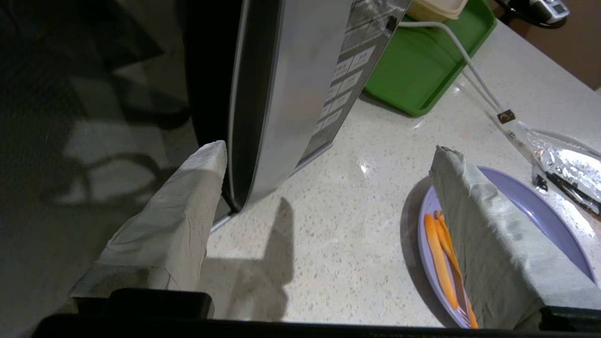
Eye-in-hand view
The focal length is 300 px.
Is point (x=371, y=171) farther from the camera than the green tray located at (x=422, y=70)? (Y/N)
N

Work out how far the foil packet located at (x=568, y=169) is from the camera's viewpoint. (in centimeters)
39.4

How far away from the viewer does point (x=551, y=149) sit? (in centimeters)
40.6

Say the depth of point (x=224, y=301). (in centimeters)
22.9

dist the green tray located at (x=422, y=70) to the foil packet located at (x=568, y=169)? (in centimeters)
23.3

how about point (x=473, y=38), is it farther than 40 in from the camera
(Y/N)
N

